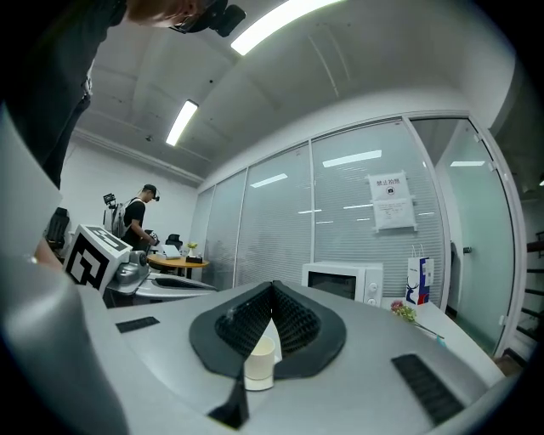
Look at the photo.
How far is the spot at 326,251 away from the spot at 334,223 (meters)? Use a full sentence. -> The distance from the spot at 326,251 to the spot at 334,223 is 0.246 meters.
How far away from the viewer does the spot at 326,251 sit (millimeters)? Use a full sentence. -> The camera is separated from the spot at 326,251 by 1019 millimeters.
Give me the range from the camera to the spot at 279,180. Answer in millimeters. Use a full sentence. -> Measured from the camera, the spot at 279,180 is 1538 millimeters away.
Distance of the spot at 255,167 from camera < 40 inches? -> no
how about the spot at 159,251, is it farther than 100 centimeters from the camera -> yes
